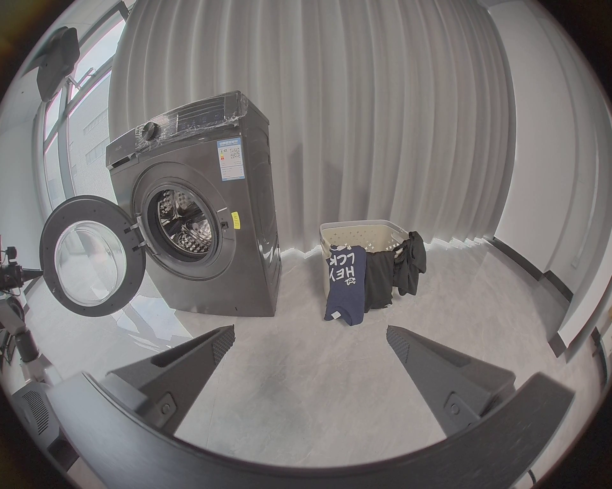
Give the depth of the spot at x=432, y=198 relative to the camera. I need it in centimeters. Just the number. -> 105.9
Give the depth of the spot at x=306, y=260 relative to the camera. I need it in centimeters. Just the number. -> 113.4
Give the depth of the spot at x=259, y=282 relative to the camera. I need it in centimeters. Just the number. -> 60.2
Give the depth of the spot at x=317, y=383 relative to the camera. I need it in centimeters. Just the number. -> 47.1
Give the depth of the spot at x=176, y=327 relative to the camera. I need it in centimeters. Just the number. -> 63.5
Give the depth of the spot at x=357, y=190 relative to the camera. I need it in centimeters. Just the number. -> 102.0
